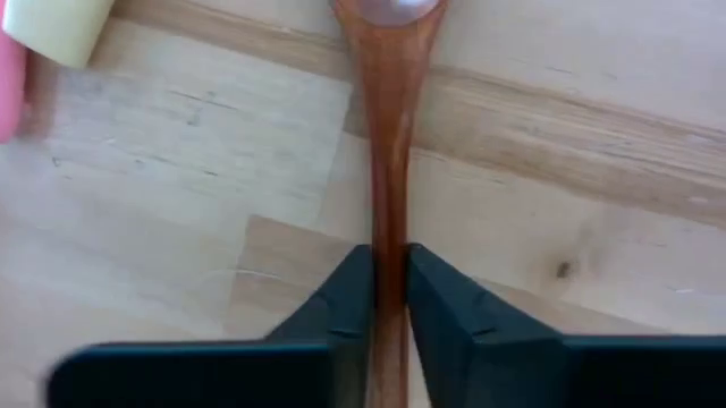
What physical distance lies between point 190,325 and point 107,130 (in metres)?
0.05

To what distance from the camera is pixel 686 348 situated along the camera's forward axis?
0.04 metres

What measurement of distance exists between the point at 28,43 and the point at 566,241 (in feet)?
0.40

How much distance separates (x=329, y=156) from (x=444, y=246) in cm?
3.3

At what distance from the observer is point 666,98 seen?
0.08m

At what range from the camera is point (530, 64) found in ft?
0.25

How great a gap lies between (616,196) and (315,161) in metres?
0.07

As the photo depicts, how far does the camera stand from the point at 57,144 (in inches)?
3.12

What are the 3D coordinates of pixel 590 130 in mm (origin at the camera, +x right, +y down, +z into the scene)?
(50, -15, 79)

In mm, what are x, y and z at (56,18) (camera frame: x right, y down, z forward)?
(-62, -37, 74)

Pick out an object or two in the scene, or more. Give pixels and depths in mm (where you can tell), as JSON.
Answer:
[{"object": "cream-handled utensil", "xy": [57, 27], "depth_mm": 74}, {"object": "brown wooden spoon", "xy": [389, 135]}]

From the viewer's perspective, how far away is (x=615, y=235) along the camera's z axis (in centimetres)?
8.4

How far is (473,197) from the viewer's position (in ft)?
0.27

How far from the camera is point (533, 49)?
0.249ft

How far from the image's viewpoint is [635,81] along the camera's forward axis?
77mm
